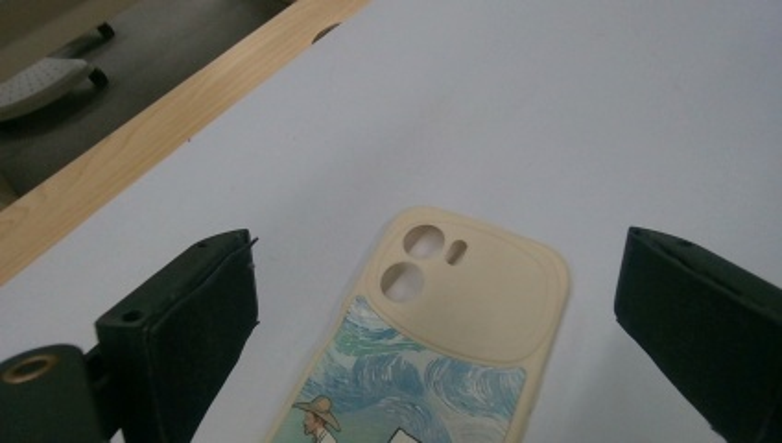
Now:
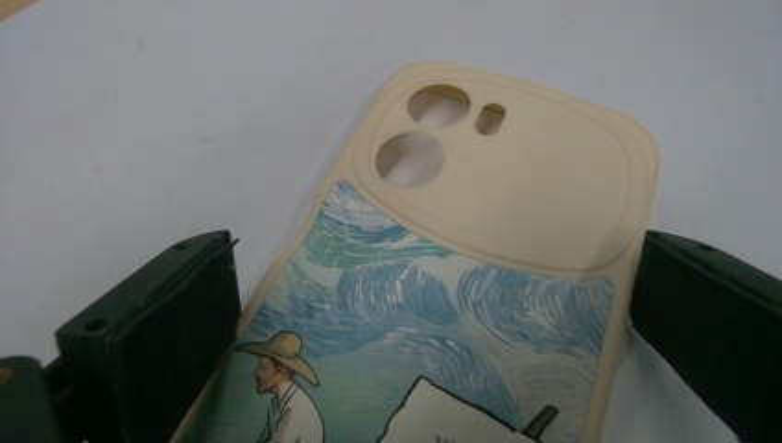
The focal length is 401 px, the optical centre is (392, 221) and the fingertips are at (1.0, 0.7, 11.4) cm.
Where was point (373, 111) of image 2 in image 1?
[380, 245]
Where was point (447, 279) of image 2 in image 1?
[419, 366]
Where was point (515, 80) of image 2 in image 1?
[476, 222]
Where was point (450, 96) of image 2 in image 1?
[433, 232]
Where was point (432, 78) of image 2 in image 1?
[421, 220]
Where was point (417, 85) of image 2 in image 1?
[411, 225]
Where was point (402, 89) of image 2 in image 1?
[401, 228]
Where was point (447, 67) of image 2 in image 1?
[432, 211]
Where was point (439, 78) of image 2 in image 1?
[426, 220]
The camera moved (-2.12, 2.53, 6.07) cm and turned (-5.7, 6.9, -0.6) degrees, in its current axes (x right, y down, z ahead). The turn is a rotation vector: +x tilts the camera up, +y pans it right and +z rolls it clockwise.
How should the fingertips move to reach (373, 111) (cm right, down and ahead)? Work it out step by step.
Same point in image 1: (380, 245)
Lens distortion: small
Corrected for the turn = (380, 245) rotated by (5.7, -6.9, 0.6) degrees = (331, 205)
Shift in y = 205 − 111 = 94 px
Pixels from centre = 205 − 221 = -16 px
Depth = (focal length × move down − pixels from centre × move ahead) / shift = (401 × 2.53 − (-16) × 6.07) / 94 = (1014.53 − (-97.12)) / 94 = 1111.65 / 94 = 11.8 cm
Right of the camera = (x − centre x) × depth / focal length = (373 − 392) × 11.8 / 401 = -0.6 cm
Down from the camera = (y − centre y) × depth / focal length = (111 − 221) × 11.8 / 401 = -3.2 cm
Offset = (right, down, depth) − fingertips = (-0.6, -3.2, 11.8) − (1.0, 0.7, 11.4) = (-1.6, -3.9, 0.4) cm
Between the fingers? no
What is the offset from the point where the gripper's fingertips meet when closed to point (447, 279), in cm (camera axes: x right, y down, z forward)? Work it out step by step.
Same point in image 1: (419, 366)
Lens distortion: small
Corrected for the turn = (419, 366) rotated by (5.7, -6.9, 0.6) degrees = (369, 322)
Shift in x = 369 − 447 = -78 px
Pixels from centre = 369 − 392 = -23 px
Depth = (focal length × move right − pixels from centre × move ahead) / shift = (401 × (-2.12) − (-23) × 6.07) / (-78) = (-850.12 − (-139.61)) / (-78) = -710.51 / (-78) = 9.1 cm
Right of the camera = (x − centre x) × depth / focal length = (447 − 392) × 9.1 / 401 = 1.2 cm
Down from the camera = (y − centre y) × depth / focal length = (279 − 221) × 9.1 / 401 = 1.3 cm
Offset = (right, down, depth) − fingertips = (1.2, 1.3, 9.1) − (1.0, 0.7, 11.4) = (0.2, 0.6, -2.3) cm
Between the fingers? yes
